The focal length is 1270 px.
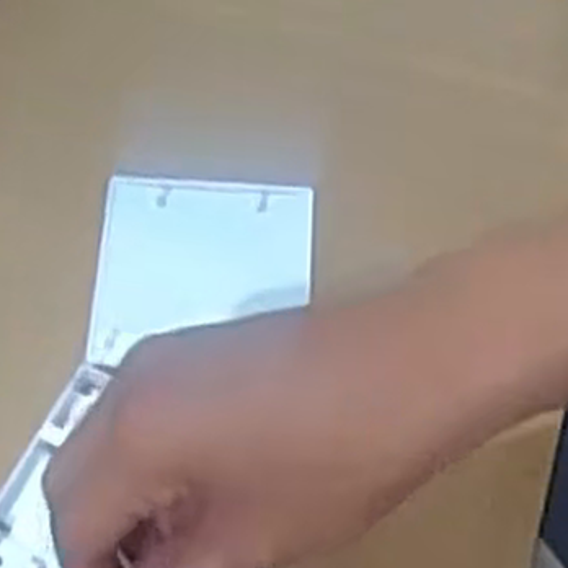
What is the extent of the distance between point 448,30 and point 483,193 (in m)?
0.083

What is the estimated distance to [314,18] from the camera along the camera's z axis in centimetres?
58.2

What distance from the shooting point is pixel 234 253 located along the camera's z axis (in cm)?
52.2

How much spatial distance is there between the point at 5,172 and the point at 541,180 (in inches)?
9.36

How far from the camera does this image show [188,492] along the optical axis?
0.372 metres

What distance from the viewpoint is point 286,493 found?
1.244 feet

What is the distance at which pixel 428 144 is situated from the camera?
56.0 cm

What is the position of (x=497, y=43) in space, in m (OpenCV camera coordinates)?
(0.097, -0.110, 0.583)

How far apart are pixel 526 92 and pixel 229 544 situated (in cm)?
27.5

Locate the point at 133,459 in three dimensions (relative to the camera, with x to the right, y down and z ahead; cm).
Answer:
(-4.3, 5.0, 36.9)

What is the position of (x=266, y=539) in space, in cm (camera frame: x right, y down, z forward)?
(-0.5, 7.5, 38.5)

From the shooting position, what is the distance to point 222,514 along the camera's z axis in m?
0.381

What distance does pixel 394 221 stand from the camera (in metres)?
0.544

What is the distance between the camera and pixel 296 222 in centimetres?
52.6

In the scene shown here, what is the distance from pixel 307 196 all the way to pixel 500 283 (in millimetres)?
162

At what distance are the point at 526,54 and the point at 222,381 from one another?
0.910 feet

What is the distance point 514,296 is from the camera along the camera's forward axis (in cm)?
37.8

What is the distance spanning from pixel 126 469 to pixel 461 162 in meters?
0.248
